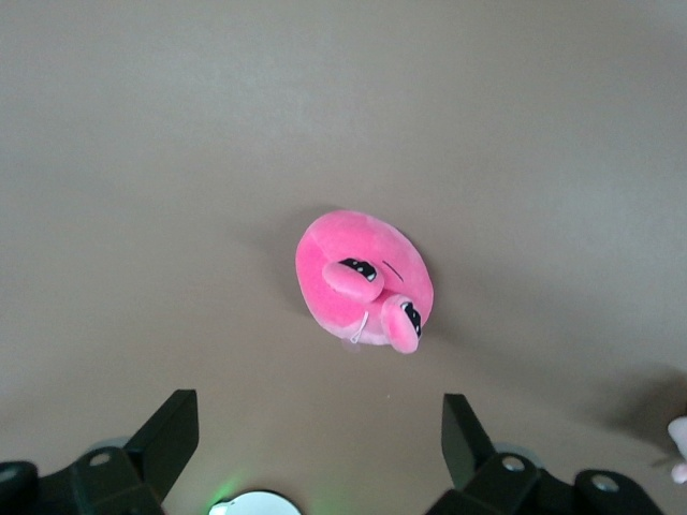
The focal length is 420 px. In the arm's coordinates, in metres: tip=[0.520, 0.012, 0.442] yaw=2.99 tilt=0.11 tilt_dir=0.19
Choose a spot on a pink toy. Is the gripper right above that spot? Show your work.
Pink toy: pixel (363, 278)
Spot straight below the gripper: (362, 294)
Error right in the picture ≈ 0.001 m
Error up in the picture ≈ 0.015 m
Picture right, in the arm's axes = (cos(yaw), sin(yaw)) = (cos(2.99), sin(2.99)) = (-0.989, 0.151)
Picture up, in the arm's axes = (-sin(yaw), cos(yaw)) = (-0.151, -0.989)
Move = error right × picture right + error up × picture up = 0.001 × (-0.989, 0.151) + 0.015 × (-0.151, -0.989) = (-0.003, -0.015) m
Target = tip + move = (0.520, 0.012) + (-0.003, -0.015) = (0.517, -0.003) m
Distance to move = √((-0.003)² + (-0.015)²) = 0.015 m
Lined up (within 0.02 m)? 0.015 < 0.02, so yes
